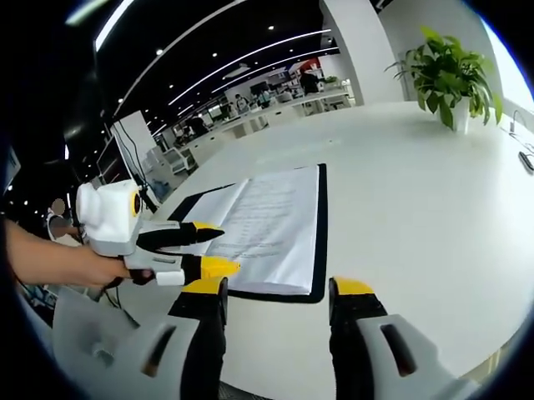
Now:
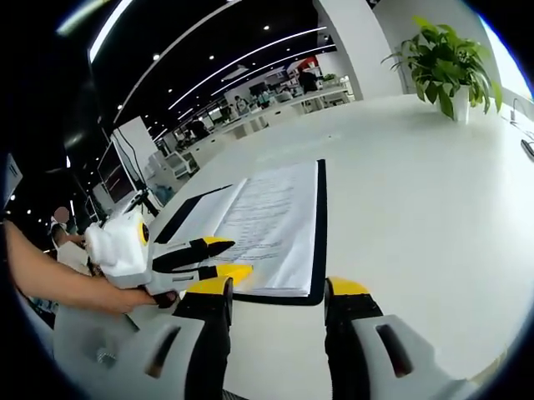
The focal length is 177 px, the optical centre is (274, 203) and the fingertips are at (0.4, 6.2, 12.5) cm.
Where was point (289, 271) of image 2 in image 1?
[289, 270]
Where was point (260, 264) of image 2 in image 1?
[261, 262]
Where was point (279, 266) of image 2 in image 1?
[279, 264]
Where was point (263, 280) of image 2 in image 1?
[263, 277]
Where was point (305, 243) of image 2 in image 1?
[306, 243]
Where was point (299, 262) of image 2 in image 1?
[299, 261]
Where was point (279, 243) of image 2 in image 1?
[280, 243]
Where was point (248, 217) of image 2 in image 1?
[249, 215]
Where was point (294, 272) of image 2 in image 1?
[294, 270]
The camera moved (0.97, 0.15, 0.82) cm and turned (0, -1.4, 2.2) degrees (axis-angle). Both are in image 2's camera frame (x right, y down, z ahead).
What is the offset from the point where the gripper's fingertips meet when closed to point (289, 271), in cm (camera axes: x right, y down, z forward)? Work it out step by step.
Same point in image 1: (289, 270)
Lens distortion: small
With the camera's turn undone = (289, 270) rotated by (0, 1.4, -2.2) degrees = (296, 269)
Disparity in x = 296 - 289 = 7 px, too small to triangulate
Depth ~ 18.2 cm
Right of the camera ~ 1.7 cm
Down from the camera ~ 7.4 cm
From the fingertips = (right, down, depth) - fingertips = (1.7, 7.4, 18.2) - (0.4, 6.2, 12.5) = (1.3, 1.2, 5.7) cm
Would the fingertips close on that exact spot? no
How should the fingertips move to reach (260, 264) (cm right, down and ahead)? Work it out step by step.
Same point in image 1: (261, 262)
Lens distortion: small
With the camera's turn undone = (261, 262) rotated by (0, 1.4, -2.2) degrees = (268, 262)
Disparity in x = 268 - 260 = 8 px, too small to triangulate
Depth ~ 20.8 cm
Right of the camera ~ -1.6 cm
Down from the camera ~ 7.5 cm
From the fingertips = (right, down, depth) - fingertips = (-1.6, 7.5, 20.8) - (0.4, 6.2, 12.5) = (-2.0, 1.3, 8.3) cm
Would the fingertips close on that exact spot? no
